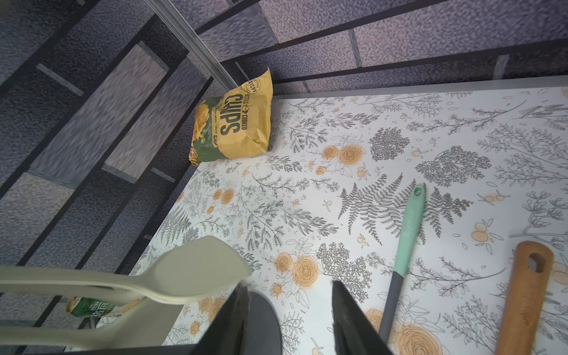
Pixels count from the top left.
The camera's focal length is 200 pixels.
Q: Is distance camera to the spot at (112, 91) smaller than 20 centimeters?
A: Nope.
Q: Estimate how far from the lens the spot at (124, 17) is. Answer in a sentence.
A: The camera sees the spot at (124, 17) at a depth of 46.8 centimeters.
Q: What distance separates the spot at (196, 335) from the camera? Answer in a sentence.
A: The camera sees the spot at (196, 335) at a depth of 34.1 centimeters.
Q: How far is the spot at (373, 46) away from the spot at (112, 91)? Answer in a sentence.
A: Between the spot at (373, 46) and the spot at (112, 91), the distance is 58.6 centimeters.
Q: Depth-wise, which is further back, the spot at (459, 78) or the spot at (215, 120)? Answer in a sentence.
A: Looking at the spot at (459, 78) and the spot at (215, 120), the one further back is the spot at (215, 120).
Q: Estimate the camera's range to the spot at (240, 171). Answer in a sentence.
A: The camera sees the spot at (240, 171) at a depth of 48.8 centimeters.
